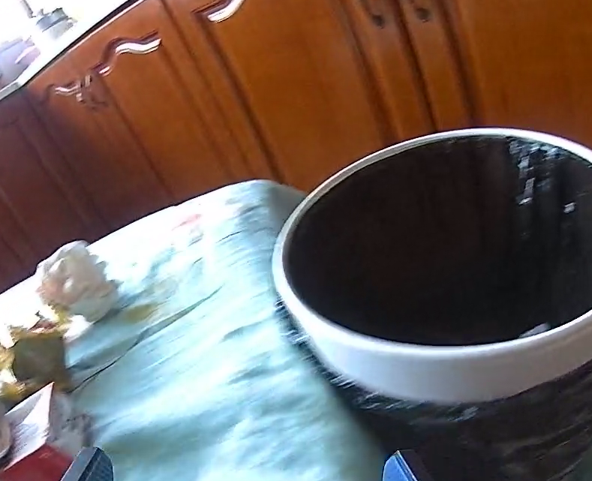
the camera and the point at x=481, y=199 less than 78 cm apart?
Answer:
Yes.
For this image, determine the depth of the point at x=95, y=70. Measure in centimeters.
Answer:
~110.3 cm.
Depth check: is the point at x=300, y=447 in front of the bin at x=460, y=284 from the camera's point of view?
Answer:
Yes.
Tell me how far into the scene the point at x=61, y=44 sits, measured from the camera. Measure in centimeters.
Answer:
~109.7 cm.
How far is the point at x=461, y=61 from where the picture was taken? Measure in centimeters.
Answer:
~61.5 cm.
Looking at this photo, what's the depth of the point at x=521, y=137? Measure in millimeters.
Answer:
~276 mm.
